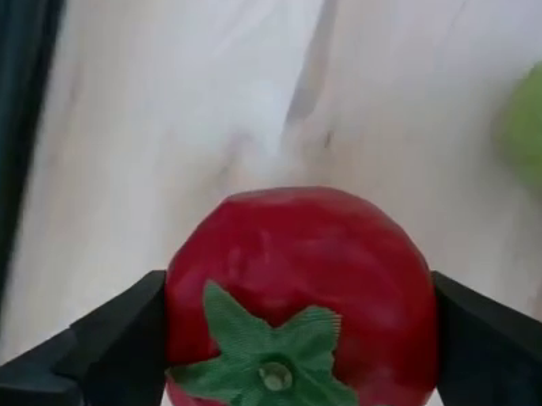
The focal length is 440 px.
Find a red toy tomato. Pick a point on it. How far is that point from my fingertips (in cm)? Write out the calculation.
Where the fingertips would meet: pixel (296, 296), depth ≈ 11.0 cm
Red toy tomato: pixel (303, 323), depth ≈ 8.3 cm
Forward = object depth - fingertip depth = 8.3 - 11.0 = -2.7 cm
Right of the fingertips ≈ -0.1 cm
Down from the fingertips ≈ 0.1 cm
Total distance = sqrt(forward^2 + right^2 + down^2) = sqrt((-2.7)^2 + (-0.1)^2 + 0.1^2) = 2.7 cm
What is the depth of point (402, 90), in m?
0.15
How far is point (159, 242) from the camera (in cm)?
17.9
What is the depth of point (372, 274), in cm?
8.5
